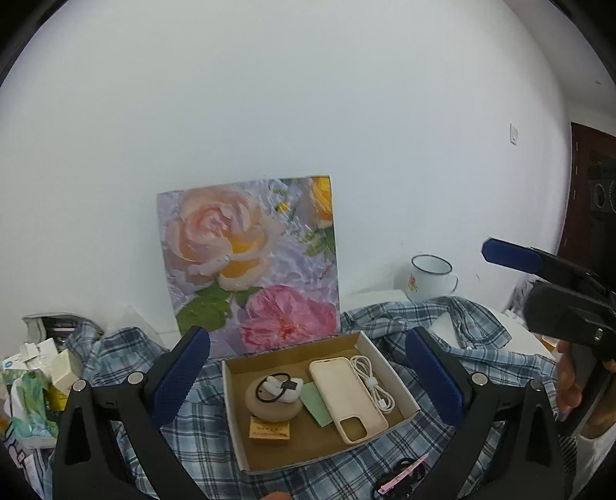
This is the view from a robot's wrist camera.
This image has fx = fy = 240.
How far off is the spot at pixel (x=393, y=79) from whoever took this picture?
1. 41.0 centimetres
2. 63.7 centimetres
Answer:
1. 41.0 centimetres
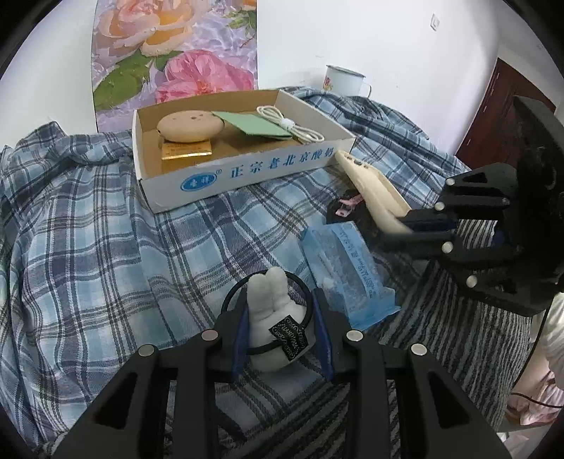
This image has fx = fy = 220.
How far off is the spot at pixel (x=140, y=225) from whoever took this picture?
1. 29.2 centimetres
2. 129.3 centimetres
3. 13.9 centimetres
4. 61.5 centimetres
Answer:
3. 13.9 centimetres
